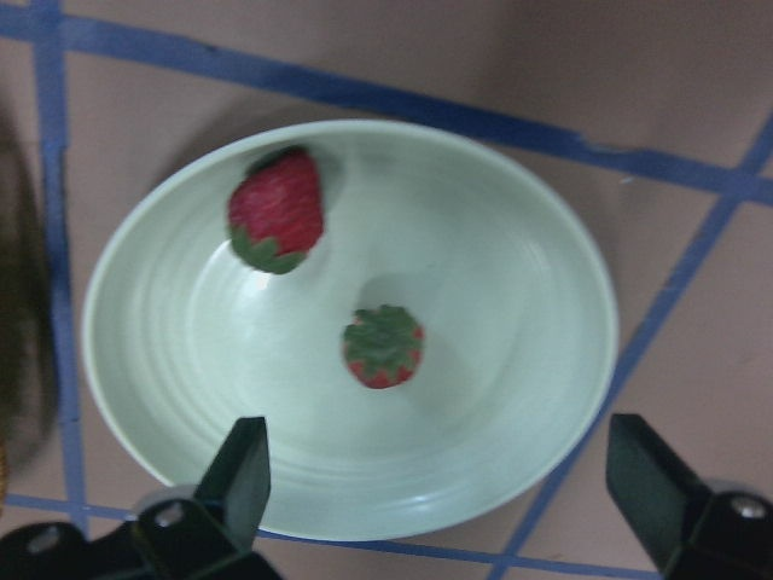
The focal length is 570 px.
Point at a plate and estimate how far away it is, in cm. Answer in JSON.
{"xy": [443, 230], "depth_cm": 20.1}
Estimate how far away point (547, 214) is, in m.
0.184
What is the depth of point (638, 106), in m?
0.185
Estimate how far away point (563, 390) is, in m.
0.231
